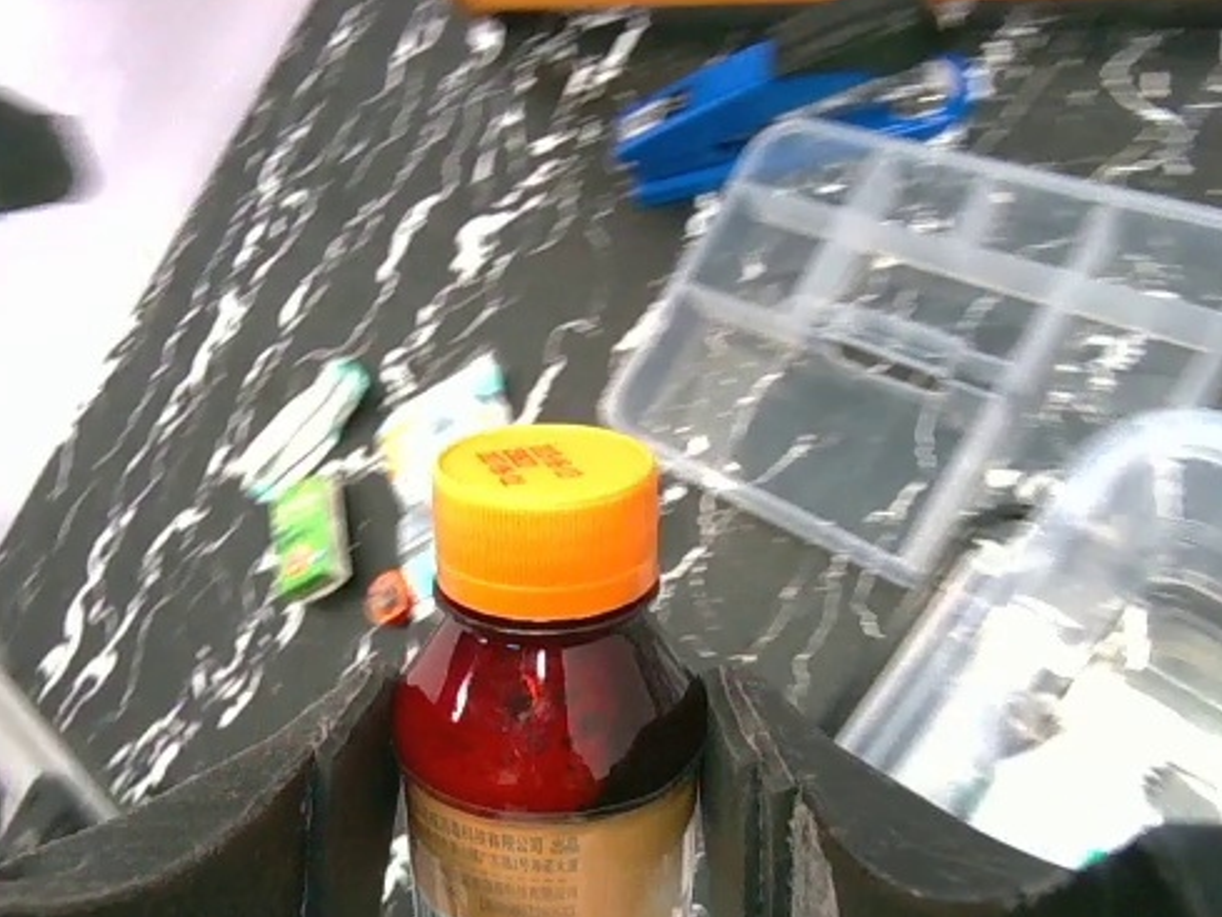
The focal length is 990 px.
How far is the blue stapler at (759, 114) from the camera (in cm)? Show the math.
Physical span ≈ 14.1 cm
Edge pixels: (624, 167), (941, 44)
Span in the image = √((941 − 624)² + (167 − 44)²) = 340 px
Distance from the camera = focal length × physical span ÷ span in the image = 990 × 14.1 ÷ 340 = 41.1 cm
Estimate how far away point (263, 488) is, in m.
0.528
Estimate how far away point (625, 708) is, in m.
0.123
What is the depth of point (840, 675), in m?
0.361
